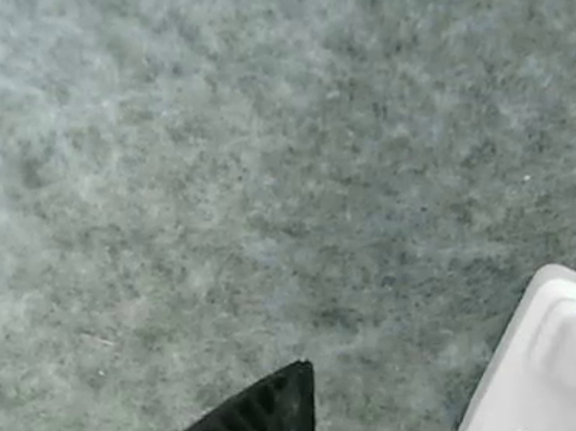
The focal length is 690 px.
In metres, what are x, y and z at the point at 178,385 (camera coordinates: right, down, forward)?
(-0.022, 0.034, 0.140)

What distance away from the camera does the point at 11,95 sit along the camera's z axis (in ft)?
0.43

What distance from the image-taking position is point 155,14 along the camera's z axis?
0.13 metres

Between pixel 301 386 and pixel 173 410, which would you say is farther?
pixel 173 410

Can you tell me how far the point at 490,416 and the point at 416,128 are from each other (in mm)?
56

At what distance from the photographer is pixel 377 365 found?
0.14m

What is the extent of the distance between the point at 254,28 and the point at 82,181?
4.2cm

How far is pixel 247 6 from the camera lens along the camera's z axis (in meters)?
0.12

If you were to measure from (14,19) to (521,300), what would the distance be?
103 mm

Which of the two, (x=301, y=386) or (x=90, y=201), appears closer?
(x=301, y=386)

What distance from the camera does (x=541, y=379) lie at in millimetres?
122

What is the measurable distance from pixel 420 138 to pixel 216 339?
5.5 centimetres

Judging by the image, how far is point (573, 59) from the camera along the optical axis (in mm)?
122

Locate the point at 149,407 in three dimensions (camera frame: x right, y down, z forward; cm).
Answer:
(-2.8, 3.8, 14.2)

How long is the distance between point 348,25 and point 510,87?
0.101 feet

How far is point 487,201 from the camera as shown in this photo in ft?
0.42

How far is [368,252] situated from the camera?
13.2 cm

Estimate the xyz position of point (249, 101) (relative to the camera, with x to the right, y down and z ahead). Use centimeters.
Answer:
(-0.7, -2.0, 12.8)

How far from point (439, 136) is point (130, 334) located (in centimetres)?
7.0

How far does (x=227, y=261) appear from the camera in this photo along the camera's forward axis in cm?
13.4
